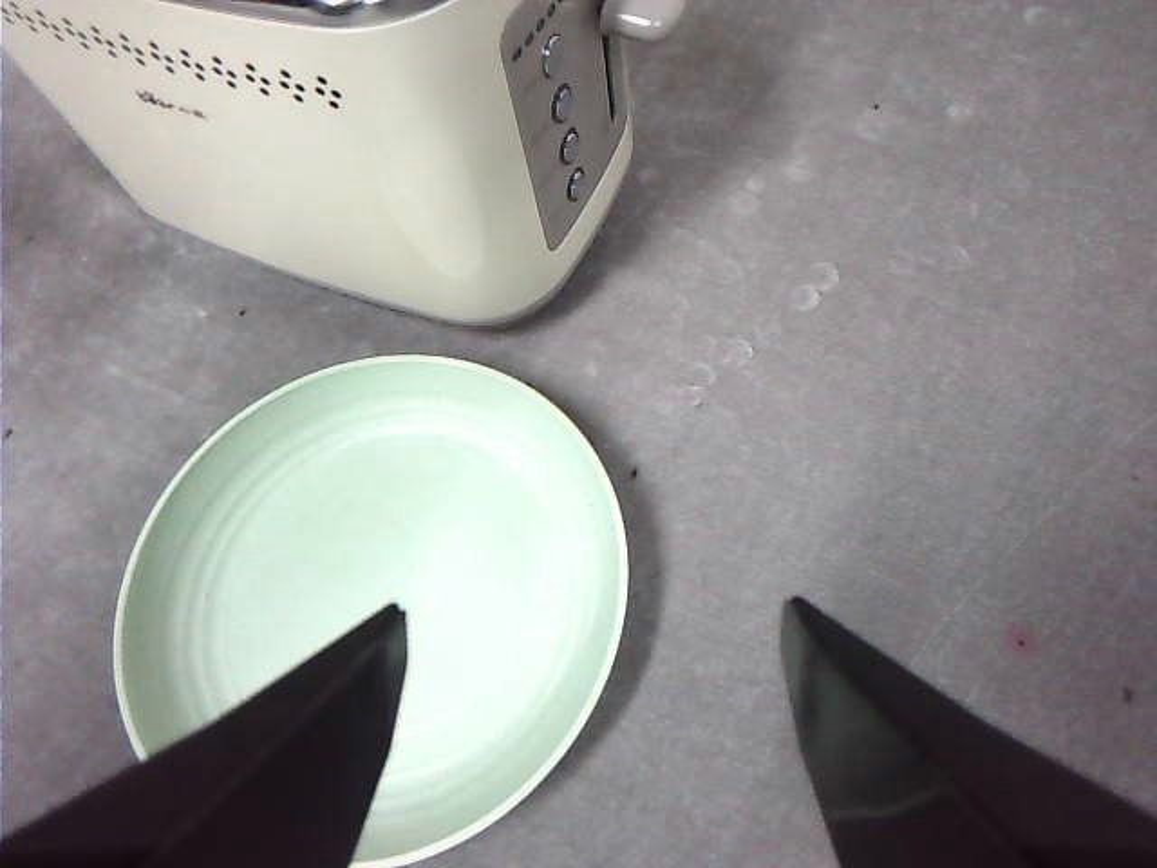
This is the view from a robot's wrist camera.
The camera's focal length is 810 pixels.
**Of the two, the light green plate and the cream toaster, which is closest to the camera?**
The cream toaster

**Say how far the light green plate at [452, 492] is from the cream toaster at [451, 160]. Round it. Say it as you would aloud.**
Six inches

